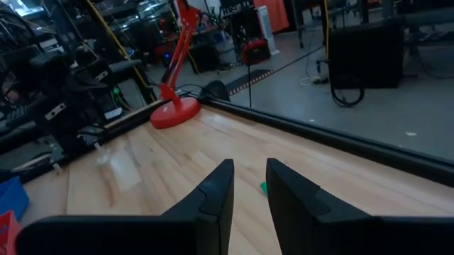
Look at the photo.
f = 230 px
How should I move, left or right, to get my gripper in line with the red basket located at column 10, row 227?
The red basket? left.
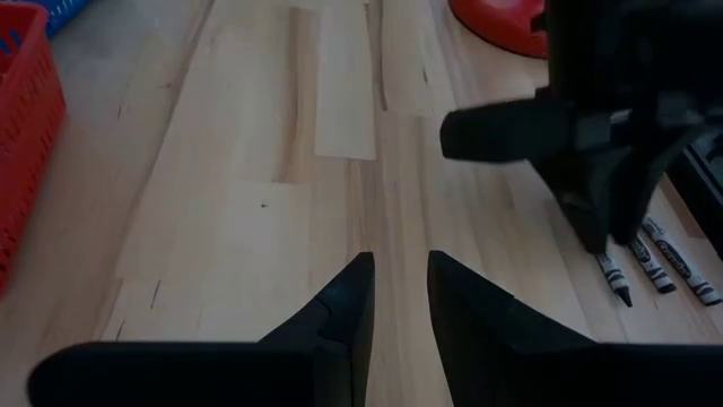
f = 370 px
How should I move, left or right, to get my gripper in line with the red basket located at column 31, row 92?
The red basket located at column 31, row 92? left.
